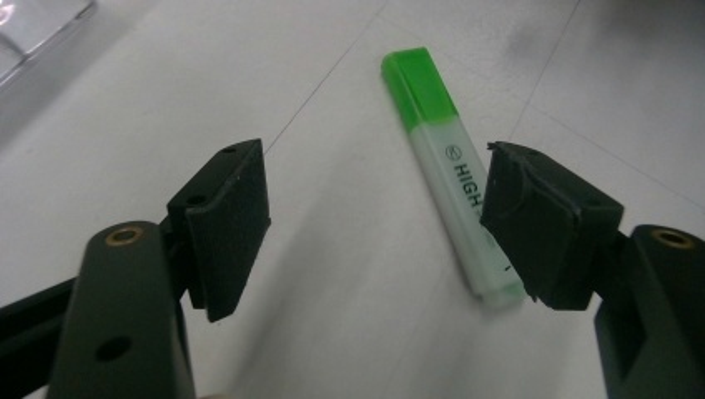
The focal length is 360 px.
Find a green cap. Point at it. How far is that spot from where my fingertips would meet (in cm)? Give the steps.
Where the fingertips would meet: pixel (368, 184), depth ~ 10.8 cm
Green cap: pixel (419, 83), depth ~ 16.3 cm
Forward = object depth - fingertip depth = 16.3 - 10.8 = 5.5 cm
Right of the fingertips ~ 2.6 cm
Down from the fingertips ~ -4.8 cm
Total distance = sqrt(forward**2 + right**2 + down**2) = sqrt(5.5**2 + 2.6**2 + (-4.8)**2) = 7.7 cm
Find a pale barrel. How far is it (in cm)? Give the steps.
Pixel: (466, 200)
Edge pixels: (405, 51), (506, 306)
Apparent size = sqrt((506 - 405)**2 + (306 - 51)**2) = 274 px
Physical size ~ 12.0 cm
Distance from the camera = focal length * physical size / apparent size = 360 * 12.0 / 274 = 15.8 cm
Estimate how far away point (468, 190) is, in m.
0.15
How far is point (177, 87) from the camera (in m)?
0.16
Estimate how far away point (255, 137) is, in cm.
16.0
